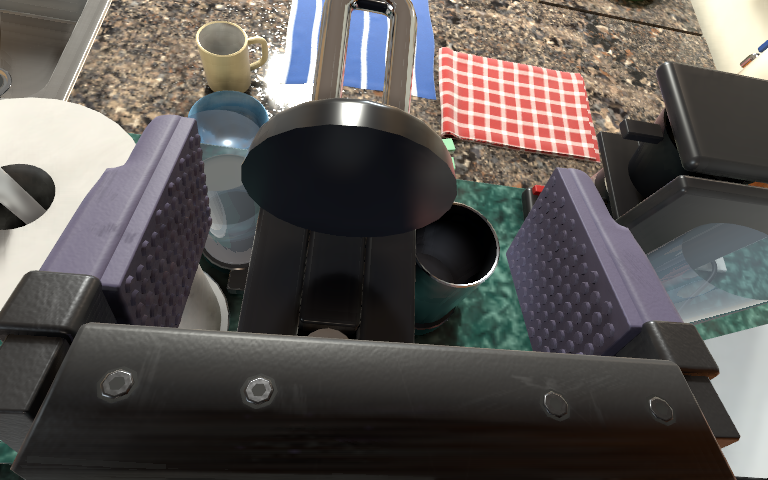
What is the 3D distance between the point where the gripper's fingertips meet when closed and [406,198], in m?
0.113

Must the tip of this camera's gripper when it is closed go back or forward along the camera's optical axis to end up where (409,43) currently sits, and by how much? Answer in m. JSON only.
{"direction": "forward", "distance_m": 0.102}

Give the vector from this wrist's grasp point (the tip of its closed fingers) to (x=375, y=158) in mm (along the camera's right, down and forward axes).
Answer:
(-1, -25, 74)

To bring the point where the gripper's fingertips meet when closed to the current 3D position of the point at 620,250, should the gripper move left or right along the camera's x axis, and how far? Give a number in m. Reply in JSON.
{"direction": "right", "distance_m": 0.057}

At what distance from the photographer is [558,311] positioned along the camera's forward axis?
0.380ft

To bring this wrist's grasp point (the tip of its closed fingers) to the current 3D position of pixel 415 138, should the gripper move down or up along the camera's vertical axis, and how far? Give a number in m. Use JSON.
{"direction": "up", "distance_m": 0.031}

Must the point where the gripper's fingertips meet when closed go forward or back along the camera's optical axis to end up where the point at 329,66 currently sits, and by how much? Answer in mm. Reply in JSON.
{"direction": "forward", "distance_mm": 92}

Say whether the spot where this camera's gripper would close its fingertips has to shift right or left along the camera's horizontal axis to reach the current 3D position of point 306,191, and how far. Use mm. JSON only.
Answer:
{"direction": "left", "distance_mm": 39}

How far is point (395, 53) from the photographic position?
23.1 centimetres

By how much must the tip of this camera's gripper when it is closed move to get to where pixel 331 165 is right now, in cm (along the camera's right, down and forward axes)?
(-2.3, -2.3, 8.3)

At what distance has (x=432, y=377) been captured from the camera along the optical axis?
6.6cm

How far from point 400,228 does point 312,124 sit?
11.5cm

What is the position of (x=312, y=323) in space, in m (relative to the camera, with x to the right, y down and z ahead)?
(-0.047, 0.055, 0.294)

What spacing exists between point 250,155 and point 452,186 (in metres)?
0.099

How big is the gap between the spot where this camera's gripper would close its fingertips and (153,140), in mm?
59

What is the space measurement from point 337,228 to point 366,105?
0.379ft

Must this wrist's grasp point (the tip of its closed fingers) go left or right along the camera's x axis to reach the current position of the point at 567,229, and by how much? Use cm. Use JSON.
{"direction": "right", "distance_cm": 5.0}

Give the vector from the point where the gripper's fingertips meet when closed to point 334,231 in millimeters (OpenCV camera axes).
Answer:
(-30, 7, 165)

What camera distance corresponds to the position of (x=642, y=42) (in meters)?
1.080

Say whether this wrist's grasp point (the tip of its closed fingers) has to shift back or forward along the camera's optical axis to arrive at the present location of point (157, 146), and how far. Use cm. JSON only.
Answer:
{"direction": "back", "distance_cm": 3.2}
